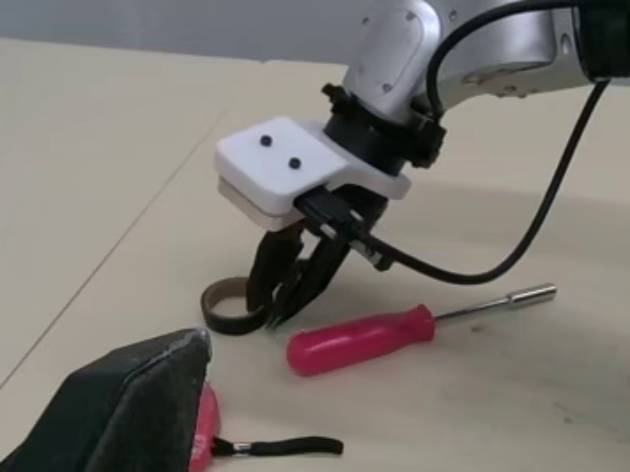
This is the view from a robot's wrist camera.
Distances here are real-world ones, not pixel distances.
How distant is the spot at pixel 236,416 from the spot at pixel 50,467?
about 12.1 in
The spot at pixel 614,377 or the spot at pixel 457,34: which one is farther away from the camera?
the spot at pixel 614,377
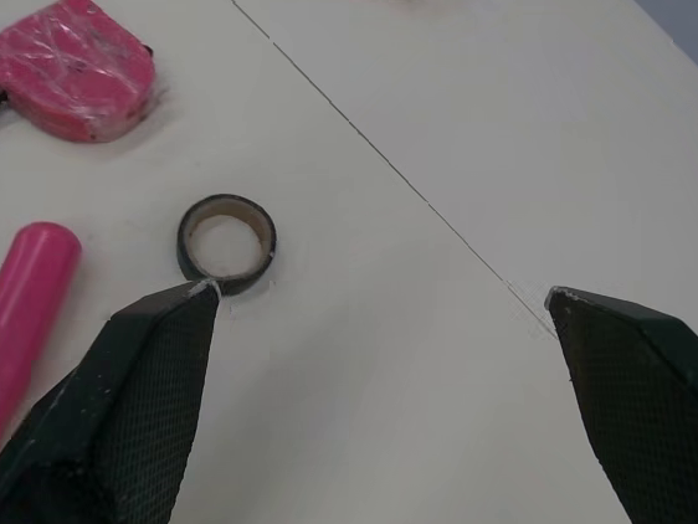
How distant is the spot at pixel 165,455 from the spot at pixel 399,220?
about 7.7 in
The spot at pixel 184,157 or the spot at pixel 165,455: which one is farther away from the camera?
the spot at pixel 184,157
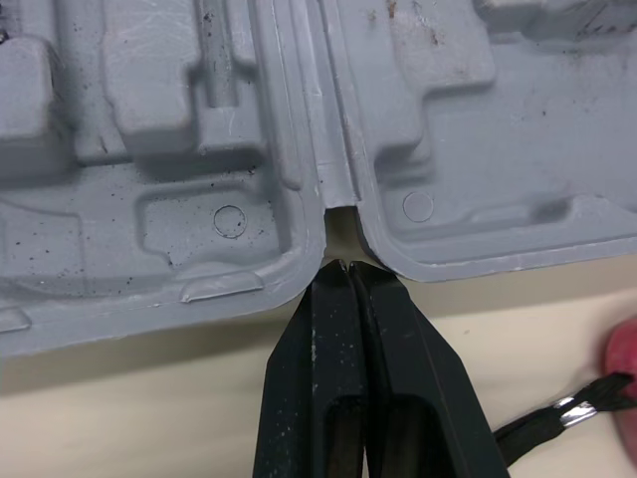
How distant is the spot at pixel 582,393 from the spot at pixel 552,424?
about 0.5 in
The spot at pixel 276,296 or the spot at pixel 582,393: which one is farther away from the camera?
the spot at pixel 582,393
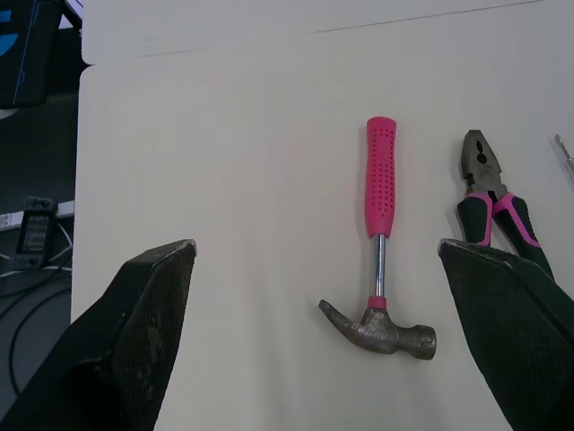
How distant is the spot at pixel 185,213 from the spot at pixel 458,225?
about 8.0 in
